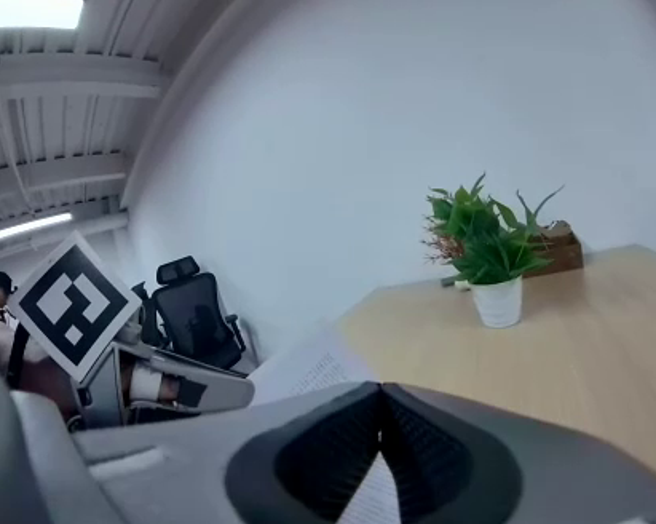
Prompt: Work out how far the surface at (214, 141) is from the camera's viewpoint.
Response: approx. 1.54 m

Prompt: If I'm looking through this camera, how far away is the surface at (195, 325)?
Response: approx. 1.81 m

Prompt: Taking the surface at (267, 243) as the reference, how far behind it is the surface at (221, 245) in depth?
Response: approx. 0.33 m

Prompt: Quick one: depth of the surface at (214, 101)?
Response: approx. 1.47 m

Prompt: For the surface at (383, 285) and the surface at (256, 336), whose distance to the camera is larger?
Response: the surface at (256, 336)

